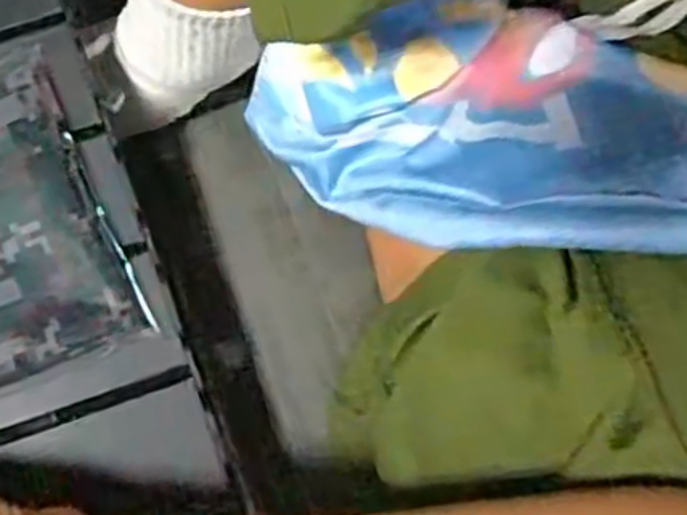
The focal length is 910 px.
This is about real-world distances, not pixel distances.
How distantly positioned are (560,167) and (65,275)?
220 millimetres

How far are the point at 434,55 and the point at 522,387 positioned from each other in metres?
0.159

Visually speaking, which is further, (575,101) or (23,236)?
(575,101)

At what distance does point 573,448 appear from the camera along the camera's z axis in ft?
1.222

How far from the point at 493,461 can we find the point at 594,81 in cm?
18.1

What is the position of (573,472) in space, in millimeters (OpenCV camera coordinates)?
(79, 76, 371)

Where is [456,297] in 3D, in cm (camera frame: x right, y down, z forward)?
(4.5, 1.6, 41.9)

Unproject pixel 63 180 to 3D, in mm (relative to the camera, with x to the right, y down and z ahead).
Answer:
(-122, -33, 381)

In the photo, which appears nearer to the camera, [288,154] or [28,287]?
[28,287]

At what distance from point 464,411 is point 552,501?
0.070 m

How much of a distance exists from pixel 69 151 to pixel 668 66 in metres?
0.258

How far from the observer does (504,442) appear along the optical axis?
38.3 centimetres

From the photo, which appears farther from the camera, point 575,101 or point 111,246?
point 575,101

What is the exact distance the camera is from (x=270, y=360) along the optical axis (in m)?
0.475

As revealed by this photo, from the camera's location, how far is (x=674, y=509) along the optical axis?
1.039ft

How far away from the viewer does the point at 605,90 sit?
0.445m

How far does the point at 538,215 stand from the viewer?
411mm

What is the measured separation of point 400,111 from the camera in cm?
45.3

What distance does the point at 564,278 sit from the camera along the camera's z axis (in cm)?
40.6

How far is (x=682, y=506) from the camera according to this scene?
1.040ft

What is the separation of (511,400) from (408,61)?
0.161 meters
